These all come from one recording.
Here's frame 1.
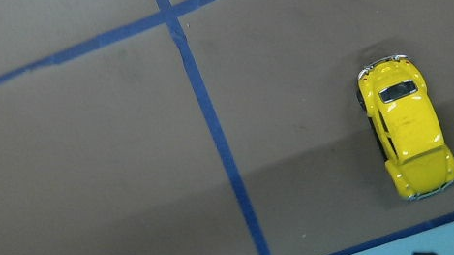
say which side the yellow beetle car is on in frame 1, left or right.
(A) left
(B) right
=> B
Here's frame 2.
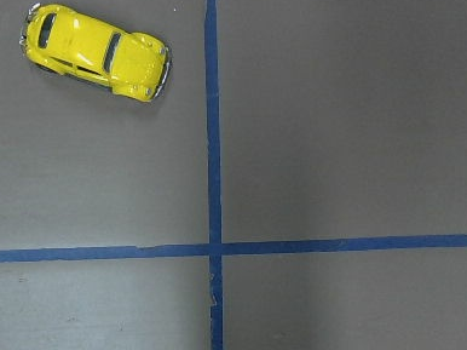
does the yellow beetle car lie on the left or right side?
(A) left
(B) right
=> A
